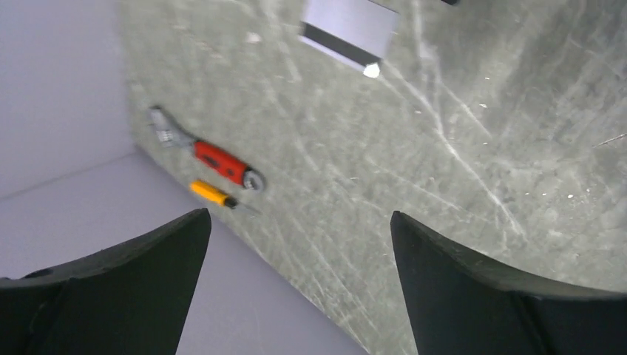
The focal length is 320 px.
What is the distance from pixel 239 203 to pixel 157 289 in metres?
0.402

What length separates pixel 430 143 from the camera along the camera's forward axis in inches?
10.82

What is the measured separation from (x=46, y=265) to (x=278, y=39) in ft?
1.512

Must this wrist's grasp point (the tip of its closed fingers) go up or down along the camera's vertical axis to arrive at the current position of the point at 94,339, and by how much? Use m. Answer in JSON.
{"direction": "down", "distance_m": 0.018}

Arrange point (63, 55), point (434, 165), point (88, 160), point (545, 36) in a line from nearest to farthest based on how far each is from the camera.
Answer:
point (545, 36) → point (434, 165) → point (63, 55) → point (88, 160)

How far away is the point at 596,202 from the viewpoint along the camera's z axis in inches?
8.74

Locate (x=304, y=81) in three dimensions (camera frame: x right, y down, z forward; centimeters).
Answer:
(-0.9, -9.9, 32.5)

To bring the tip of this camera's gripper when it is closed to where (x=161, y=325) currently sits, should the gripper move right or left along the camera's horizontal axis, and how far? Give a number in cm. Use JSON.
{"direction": "left", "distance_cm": 4.2}

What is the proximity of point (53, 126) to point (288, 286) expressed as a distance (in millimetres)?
457

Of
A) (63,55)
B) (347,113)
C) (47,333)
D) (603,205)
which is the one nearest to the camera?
(47,333)

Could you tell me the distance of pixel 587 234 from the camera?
0.234 meters

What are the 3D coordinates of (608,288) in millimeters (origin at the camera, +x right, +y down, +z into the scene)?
(226, 84, 242)

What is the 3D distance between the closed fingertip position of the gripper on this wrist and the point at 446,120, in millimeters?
172

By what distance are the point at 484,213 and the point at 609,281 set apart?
0.096 meters

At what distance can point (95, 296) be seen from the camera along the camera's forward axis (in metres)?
0.070

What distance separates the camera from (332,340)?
19.49 inches

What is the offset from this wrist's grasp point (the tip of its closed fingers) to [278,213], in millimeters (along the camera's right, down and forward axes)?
(-42, 30, 297)

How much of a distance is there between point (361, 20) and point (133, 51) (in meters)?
0.392

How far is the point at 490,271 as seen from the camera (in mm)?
79

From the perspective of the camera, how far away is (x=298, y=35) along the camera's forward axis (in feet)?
1.002

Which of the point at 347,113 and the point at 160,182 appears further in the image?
the point at 160,182

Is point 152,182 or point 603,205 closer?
point 603,205

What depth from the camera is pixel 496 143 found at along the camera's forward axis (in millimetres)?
244

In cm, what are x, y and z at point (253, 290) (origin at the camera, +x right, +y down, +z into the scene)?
(-9.6, 18.0, 51.7)

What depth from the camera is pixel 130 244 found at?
0.097 metres

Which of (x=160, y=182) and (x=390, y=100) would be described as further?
(x=160, y=182)
